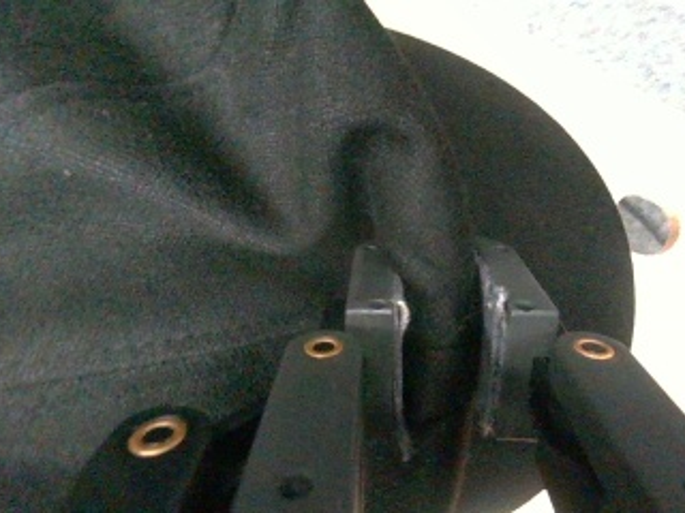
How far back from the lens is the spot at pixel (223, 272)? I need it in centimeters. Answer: 12.4 centimeters
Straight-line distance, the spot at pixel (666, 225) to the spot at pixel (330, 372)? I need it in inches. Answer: 13.5 inches
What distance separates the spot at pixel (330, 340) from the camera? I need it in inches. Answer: 3.0 inches
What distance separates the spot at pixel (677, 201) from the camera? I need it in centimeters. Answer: 31.6 centimeters
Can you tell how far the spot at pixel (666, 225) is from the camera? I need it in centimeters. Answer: 31.6 centimeters
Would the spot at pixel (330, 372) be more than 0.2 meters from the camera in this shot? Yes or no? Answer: no
